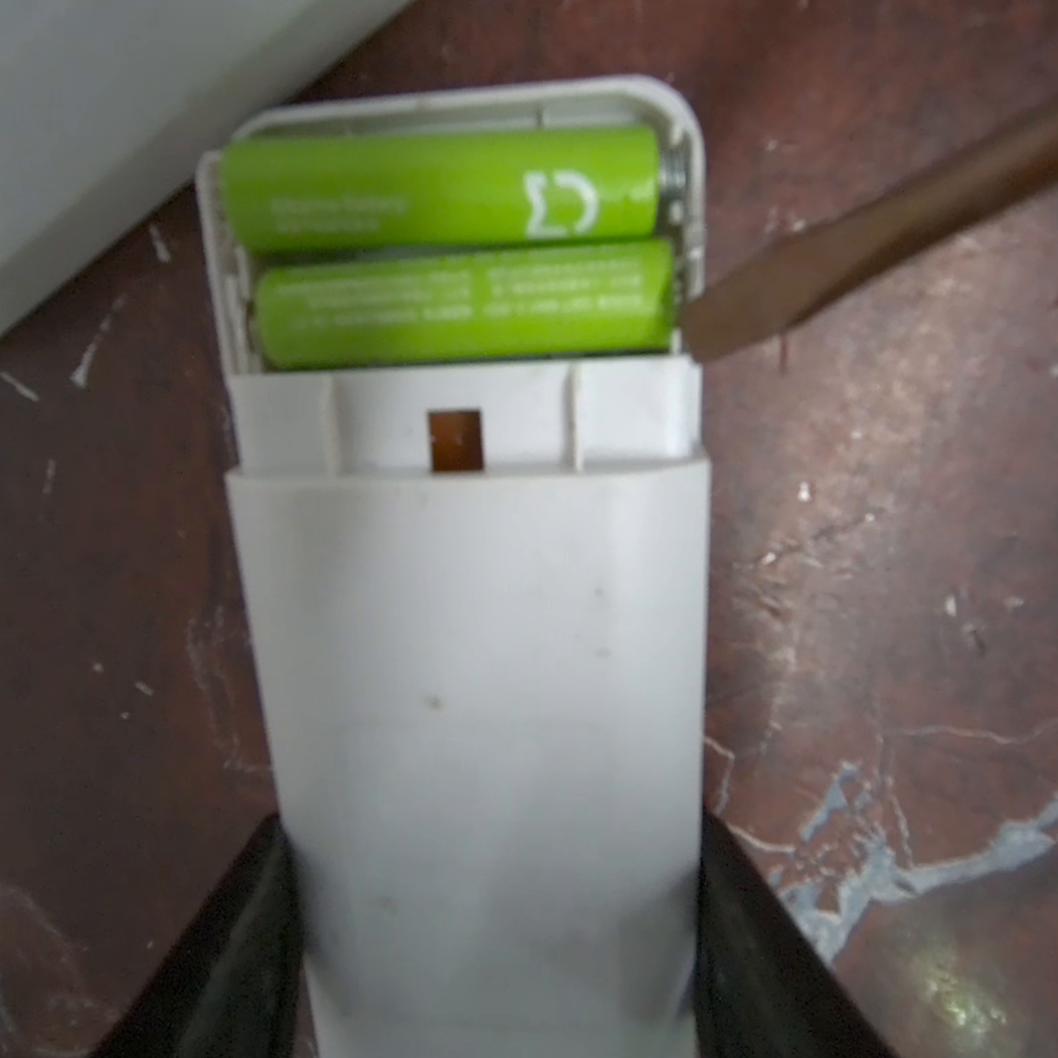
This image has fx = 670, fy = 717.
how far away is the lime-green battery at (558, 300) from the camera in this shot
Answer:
0.066 metres
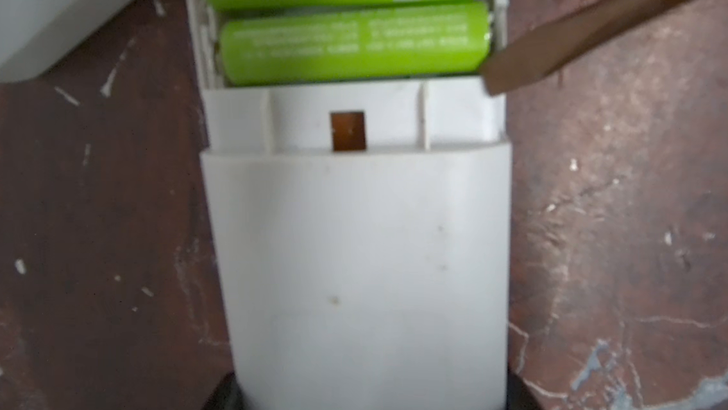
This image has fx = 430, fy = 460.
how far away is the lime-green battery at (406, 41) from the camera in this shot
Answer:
0.066 metres
